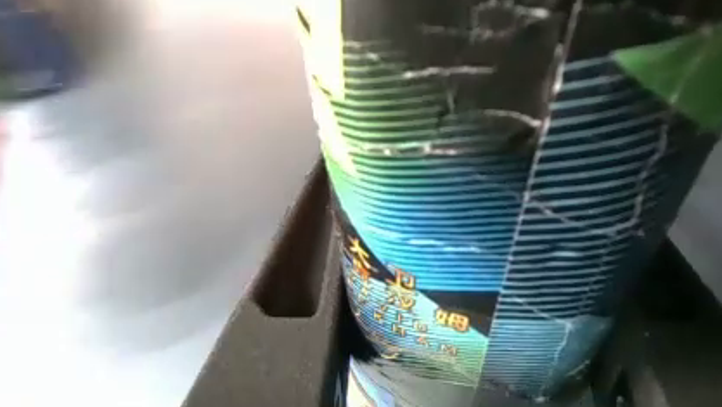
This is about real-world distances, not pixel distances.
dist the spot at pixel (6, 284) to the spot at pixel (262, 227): 117 millimetres
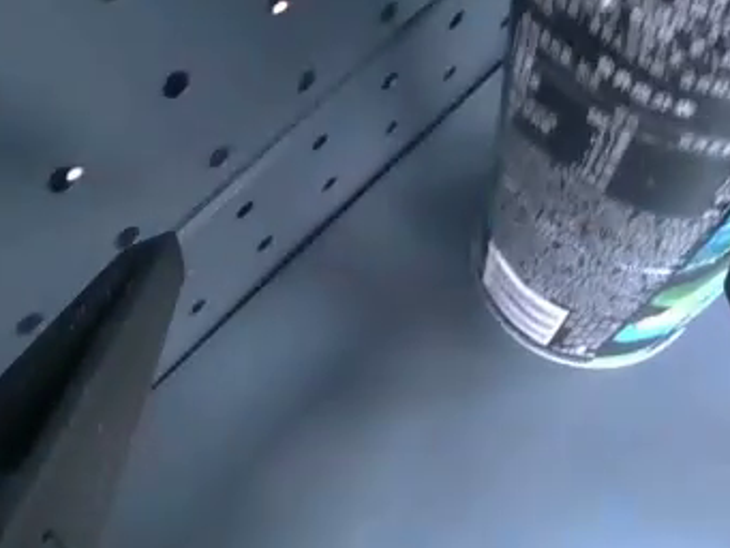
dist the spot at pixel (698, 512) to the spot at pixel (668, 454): 16 millimetres
